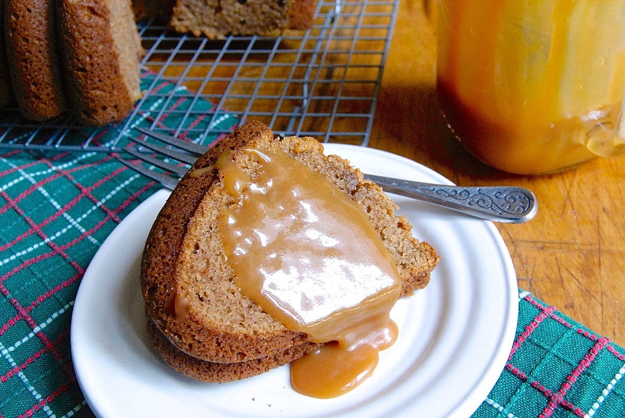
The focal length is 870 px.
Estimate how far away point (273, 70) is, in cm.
49.7
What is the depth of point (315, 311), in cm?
30.6
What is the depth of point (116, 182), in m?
0.417
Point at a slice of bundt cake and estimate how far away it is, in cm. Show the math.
Position in the image: (208, 274)
Edges: (148, 327), (371, 181)
Span in pixels = √((371 − 148)² + (327 − 181)²) = 267 px
Physical span ≈ 9.5 cm
Depth = focal length × physical span / span in pixels = 870 × 9.5 / 267 = 31.0 cm
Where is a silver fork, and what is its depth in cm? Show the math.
Position in the image: (415, 190)
Edges: (124, 149), (537, 209)
Span in pixels = √((537 − 124)² + (209 − 149)²) = 417 px
Physical span ≈ 17.0 cm
Depth = focal length × physical span / span in pixels = 870 × 17.0 / 417 = 35.5 cm
